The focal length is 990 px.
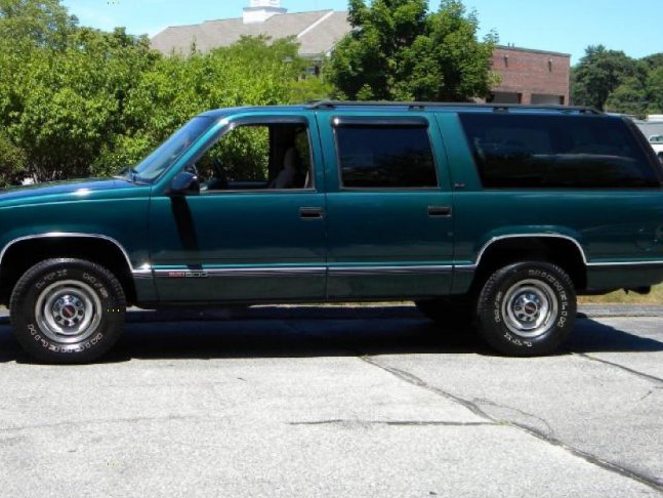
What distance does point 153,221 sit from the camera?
772 cm

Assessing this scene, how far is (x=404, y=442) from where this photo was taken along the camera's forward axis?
232 inches

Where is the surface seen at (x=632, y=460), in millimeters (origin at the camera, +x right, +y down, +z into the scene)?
(1710, 1202, 5656)

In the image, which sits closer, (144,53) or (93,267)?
(93,267)

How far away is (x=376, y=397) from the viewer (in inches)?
273

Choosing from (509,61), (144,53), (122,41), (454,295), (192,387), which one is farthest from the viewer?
(509,61)

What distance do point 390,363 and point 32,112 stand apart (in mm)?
12015

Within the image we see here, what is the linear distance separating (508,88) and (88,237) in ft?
198

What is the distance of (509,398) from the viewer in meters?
7.04

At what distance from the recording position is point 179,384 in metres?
7.16

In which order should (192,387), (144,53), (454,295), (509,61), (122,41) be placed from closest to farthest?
(192,387)
(454,295)
(144,53)
(122,41)
(509,61)

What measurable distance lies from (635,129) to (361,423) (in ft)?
13.4

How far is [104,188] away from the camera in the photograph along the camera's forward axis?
7804mm

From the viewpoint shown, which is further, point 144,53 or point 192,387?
point 144,53

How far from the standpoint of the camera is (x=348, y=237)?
804 centimetres

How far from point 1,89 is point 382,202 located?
13.4 metres

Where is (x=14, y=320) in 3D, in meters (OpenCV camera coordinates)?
(-2.44, 0.55, 7.59)

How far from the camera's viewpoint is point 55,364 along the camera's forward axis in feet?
25.3

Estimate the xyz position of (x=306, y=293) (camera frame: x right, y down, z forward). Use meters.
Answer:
(-0.20, 0.36, 8.06)

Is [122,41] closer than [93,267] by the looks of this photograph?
No

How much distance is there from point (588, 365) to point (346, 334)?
231 cm

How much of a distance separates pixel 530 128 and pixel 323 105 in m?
1.77

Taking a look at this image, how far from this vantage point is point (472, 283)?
8.53 m
